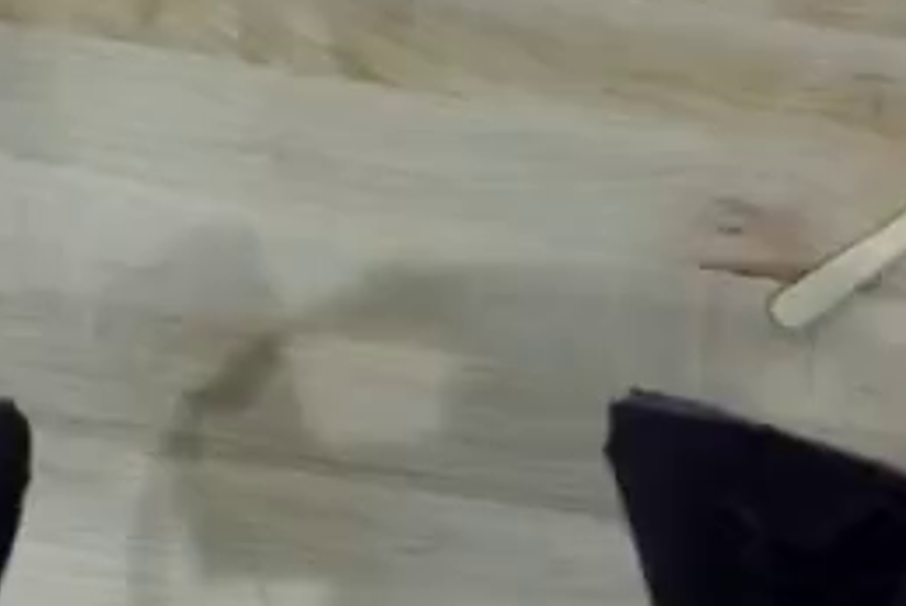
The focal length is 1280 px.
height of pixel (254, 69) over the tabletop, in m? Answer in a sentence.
Its height is 0.000 metres.
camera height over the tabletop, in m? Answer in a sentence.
It's 0.441 metres up.
